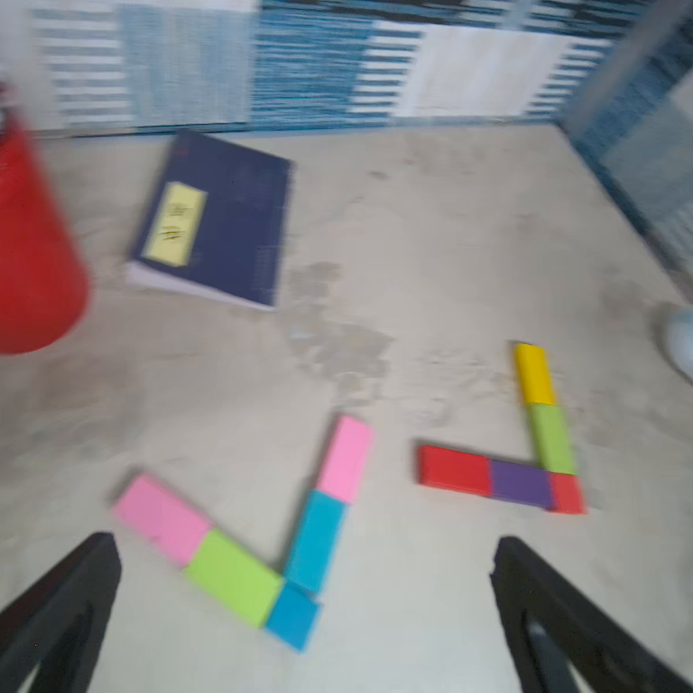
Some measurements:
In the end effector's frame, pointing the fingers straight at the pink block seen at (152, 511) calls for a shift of 4.1in to the left and 5.0in down.
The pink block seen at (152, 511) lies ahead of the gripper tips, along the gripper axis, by 4.7in.
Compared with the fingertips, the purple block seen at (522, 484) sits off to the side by 7.2in to the right.
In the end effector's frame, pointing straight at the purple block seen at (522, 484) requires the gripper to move down.
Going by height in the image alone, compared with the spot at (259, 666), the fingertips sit higher.
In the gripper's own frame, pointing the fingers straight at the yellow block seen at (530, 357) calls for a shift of 9.1in to the right and 4.4in down.
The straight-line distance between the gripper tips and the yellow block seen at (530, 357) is 15.2in.
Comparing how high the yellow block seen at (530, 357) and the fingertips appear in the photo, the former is higher.
